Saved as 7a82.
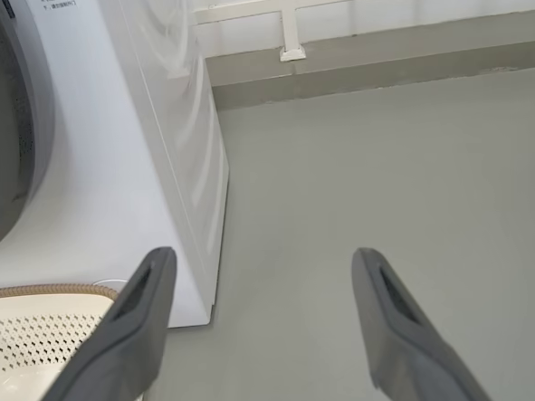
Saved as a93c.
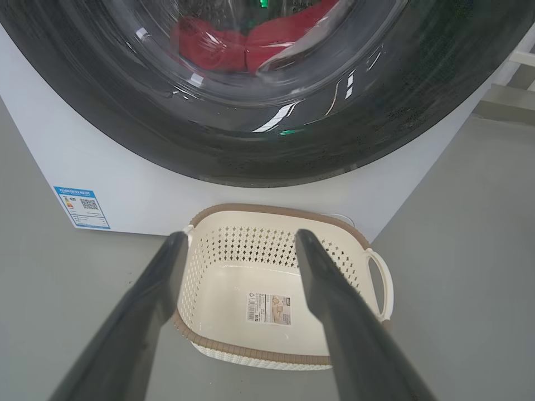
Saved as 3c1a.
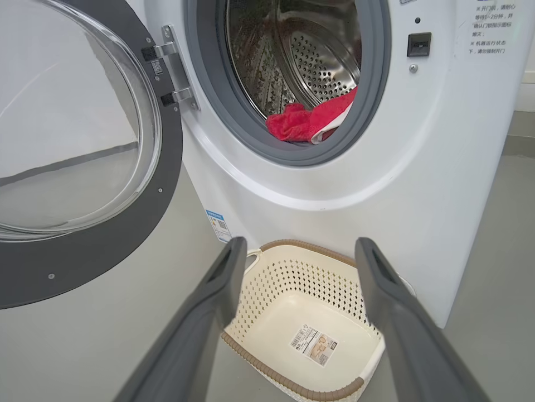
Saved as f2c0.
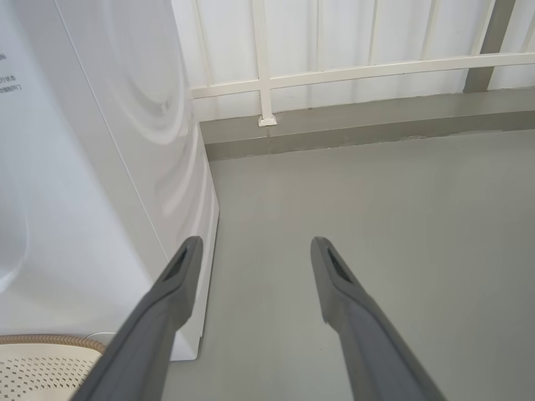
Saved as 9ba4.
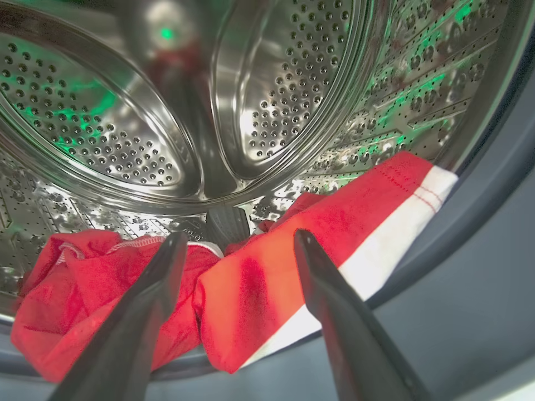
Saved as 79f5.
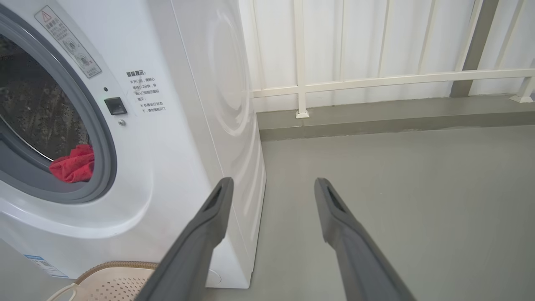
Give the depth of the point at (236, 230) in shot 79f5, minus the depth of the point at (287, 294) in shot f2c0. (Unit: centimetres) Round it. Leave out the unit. -15
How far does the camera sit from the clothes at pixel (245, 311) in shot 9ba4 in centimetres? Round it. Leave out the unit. 14
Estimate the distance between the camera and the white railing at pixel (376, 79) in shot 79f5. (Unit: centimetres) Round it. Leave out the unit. 96
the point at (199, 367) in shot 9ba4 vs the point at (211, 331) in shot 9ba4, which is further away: point at (199, 367) in shot 9ba4
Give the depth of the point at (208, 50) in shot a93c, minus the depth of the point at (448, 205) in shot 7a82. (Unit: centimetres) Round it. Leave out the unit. -41
